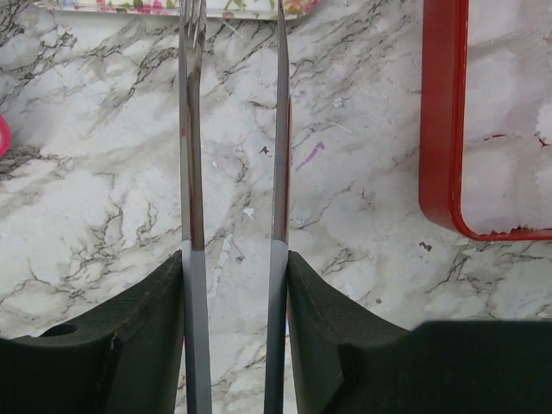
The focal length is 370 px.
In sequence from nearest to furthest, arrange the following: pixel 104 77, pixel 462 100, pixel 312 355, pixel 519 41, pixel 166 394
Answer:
pixel 312 355 → pixel 166 394 → pixel 462 100 → pixel 519 41 → pixel 104 77

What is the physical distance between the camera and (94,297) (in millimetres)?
293

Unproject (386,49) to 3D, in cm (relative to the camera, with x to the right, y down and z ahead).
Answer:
(7.6, -10.9, 26.3)

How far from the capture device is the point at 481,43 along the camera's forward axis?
25.3 cm

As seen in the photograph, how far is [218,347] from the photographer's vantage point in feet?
0.966

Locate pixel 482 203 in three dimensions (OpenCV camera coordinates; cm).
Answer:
(14.4, -0.2, 26.8)

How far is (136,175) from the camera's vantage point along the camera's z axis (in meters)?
0.280

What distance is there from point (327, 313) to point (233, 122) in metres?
0.211

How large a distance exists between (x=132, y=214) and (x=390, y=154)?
19.8cm

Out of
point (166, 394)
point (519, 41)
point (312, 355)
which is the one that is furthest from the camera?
point (519, 41)

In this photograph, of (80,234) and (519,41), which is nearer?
(519,41)

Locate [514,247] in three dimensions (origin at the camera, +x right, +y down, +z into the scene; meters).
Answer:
(0.172, 0.030, 0.277)

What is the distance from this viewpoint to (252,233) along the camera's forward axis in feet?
0.926

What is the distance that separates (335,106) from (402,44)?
6.1 centimetres

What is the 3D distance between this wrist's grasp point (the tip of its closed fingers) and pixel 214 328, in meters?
0.167

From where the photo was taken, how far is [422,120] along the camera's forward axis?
264mm

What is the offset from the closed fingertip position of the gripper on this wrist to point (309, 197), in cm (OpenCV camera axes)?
(4.0, -2.7, 12.9)

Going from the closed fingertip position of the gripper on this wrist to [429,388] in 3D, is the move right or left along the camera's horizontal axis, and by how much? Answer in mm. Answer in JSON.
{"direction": "right", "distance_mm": 30}

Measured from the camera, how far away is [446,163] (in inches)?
8.85

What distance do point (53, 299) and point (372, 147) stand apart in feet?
0.916

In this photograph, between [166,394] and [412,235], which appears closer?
[166,394]

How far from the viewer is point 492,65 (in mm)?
257

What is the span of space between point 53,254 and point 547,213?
1.184 feet

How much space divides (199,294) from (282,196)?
0.046 metres

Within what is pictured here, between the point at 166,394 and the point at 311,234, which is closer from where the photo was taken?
the point at 166,394

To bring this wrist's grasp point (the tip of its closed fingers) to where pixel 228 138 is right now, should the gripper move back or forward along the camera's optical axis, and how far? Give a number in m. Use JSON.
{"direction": "forward", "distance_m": 0.126}

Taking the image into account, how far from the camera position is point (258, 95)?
0.269 metres
